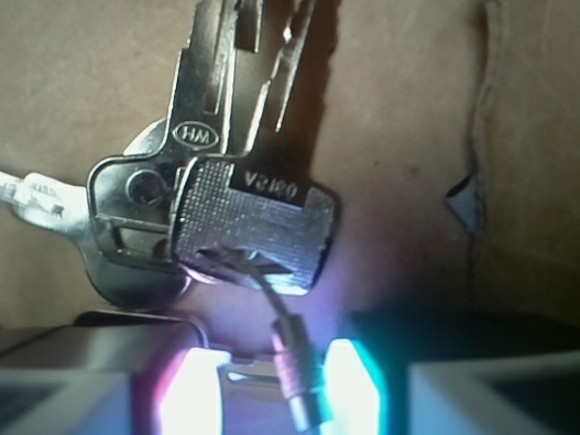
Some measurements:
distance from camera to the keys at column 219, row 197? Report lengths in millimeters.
56 millimeters.
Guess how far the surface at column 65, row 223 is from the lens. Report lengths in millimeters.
58 millimeters.
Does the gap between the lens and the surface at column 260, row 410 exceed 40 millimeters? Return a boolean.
True
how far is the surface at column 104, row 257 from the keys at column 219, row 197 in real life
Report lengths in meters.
0.023 meters.
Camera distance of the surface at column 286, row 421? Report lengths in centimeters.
6.5 centimeters.
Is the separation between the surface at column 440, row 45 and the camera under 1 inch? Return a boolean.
False
